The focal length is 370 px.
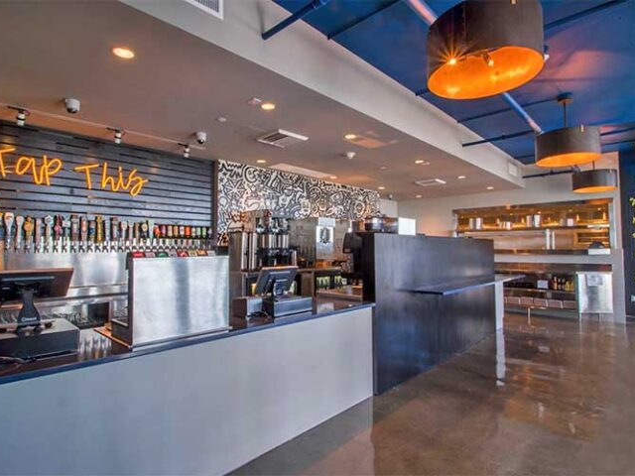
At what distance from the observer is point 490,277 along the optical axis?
654 cm

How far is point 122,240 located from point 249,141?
2.24 metres

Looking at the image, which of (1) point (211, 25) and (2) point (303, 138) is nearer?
(1) point (211, 25)

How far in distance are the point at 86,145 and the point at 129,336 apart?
12.3 ft

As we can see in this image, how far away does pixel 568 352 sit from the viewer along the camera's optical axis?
17.5ft

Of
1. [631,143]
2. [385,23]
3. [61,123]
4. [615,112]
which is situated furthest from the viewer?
[631,143]

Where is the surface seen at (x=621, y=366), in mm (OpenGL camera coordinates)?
(3926, -1659, -4694)

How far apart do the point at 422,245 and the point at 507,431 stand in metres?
2.25

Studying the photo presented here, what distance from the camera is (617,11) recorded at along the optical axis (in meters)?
3.19

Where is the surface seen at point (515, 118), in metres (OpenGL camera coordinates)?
(3.07, 1.86, -5.65)

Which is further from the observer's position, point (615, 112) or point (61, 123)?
point (615, 112)

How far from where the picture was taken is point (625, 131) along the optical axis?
20.9 ft

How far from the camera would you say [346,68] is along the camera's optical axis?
3.81m

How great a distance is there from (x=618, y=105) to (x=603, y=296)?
14.8 feet

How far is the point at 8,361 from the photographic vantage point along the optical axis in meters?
1.82

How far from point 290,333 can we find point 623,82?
16.9ft

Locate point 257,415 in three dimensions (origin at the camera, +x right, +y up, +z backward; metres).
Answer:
(-0.44, -1.30, -2.68)

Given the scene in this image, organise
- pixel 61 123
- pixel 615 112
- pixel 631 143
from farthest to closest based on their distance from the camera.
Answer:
pixel 631 143, pixel 615 112, pixel 61 123

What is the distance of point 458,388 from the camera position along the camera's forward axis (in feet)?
13.1

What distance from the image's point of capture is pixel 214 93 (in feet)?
11.6

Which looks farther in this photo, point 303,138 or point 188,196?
point 188,196

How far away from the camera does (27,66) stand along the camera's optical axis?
9.83 feet

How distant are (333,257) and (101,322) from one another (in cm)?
418
